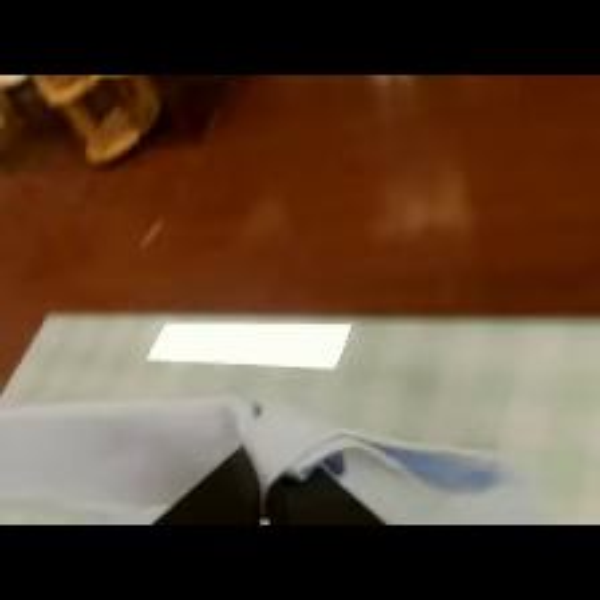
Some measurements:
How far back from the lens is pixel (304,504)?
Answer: From the viewpoint of this photo, pixel (304,504) is 0.143 m away.
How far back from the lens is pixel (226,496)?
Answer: From the viewpoint of this photo, pixel (226,496) is 0.145 m away.
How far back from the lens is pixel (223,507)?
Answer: From the viewpoint of this photo, pixel (223,507) is 0.139 m away.
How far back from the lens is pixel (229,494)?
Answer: From the viewpoint of this photo, pixel (229,494) is 0.147 m away.
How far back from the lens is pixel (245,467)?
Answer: From the viewpoint of this photo, pixel (245,467) is 0.167 m away.
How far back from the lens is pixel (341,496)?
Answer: From the viewpoint of this photo, pixel (341,496) is 0.147 m away.
